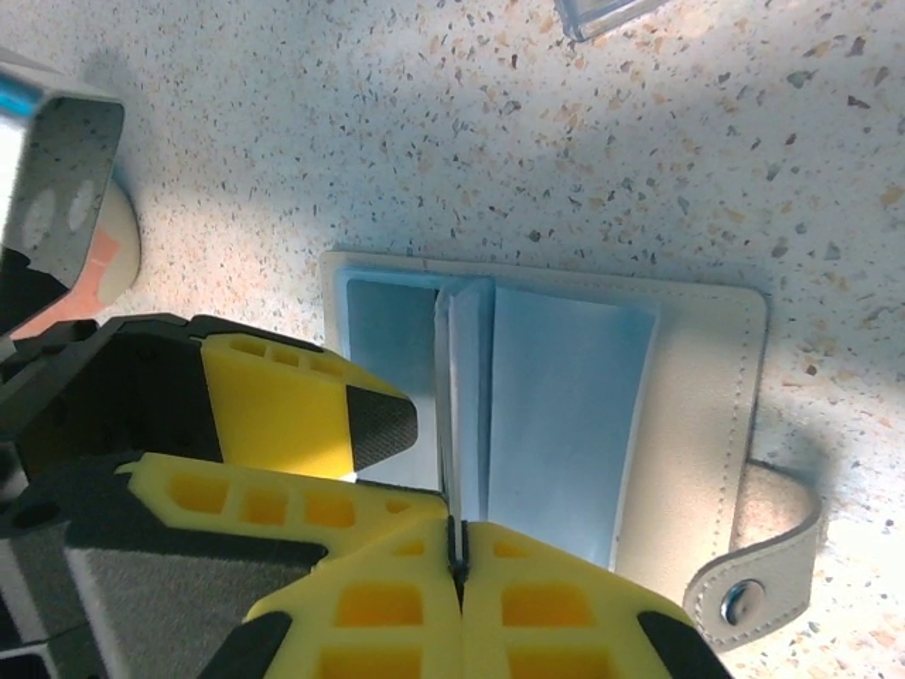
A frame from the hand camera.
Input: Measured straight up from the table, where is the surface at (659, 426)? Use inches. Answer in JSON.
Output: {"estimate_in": 0.0}
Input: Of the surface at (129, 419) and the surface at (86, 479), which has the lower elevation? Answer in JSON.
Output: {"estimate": "surface at (129, 419)"}
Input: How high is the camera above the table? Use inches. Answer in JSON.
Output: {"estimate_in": 5.5}
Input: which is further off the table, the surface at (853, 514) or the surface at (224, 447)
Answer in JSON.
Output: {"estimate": "surface at (224, 447)"}
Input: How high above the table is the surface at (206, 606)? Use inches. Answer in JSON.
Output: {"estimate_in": 4.3}
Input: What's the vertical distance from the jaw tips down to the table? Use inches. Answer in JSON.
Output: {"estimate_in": 3.0}
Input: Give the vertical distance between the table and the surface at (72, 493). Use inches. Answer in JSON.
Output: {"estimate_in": 4.6}
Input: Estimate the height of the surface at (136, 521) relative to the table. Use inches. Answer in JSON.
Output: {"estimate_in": 4.5}
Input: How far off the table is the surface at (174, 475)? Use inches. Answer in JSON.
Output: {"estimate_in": 4.1}
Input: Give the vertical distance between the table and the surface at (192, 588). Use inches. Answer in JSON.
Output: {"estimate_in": 4.3}
